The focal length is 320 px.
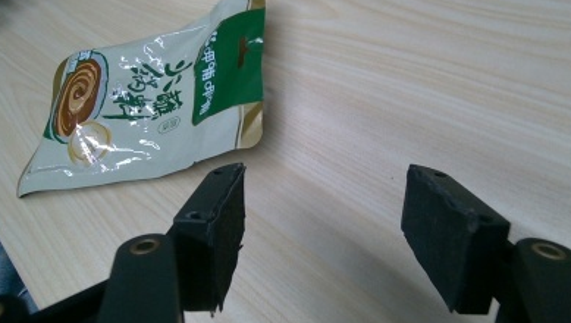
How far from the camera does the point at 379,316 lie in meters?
0.124

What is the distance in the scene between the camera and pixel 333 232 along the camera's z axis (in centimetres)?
14.4

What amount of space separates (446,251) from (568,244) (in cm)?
7.9

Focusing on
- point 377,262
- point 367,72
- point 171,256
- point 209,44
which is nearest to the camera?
point 171,256

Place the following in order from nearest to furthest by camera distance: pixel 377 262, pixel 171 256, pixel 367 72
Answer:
pixel 171 256 < pixel 377 262 < pixel 367 72

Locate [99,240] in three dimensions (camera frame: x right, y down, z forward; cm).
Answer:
(-10.6, 4.5, 18.1)

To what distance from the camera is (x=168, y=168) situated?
185 millimetres

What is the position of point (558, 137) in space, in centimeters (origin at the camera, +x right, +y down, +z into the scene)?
(11.8, -1.0, 13.4)

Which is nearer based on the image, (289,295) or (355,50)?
(289,295)

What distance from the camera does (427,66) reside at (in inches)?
6.65

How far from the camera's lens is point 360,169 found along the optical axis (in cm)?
15.4

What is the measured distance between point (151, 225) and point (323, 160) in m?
0.100

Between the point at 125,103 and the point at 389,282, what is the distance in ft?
0.613

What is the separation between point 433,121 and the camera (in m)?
0.154

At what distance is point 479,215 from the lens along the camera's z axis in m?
0.068

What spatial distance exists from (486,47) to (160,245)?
0.593ft

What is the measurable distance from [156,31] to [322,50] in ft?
0.481

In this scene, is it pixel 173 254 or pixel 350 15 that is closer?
pixel 173 254

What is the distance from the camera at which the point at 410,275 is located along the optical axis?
0.127 meters

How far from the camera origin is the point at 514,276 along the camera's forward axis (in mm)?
61

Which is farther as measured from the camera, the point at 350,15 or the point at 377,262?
the point at 350,15

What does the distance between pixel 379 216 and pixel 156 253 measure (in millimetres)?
103

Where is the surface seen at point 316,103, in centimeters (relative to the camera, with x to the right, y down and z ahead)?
(1.7, -3.3, 17.9)
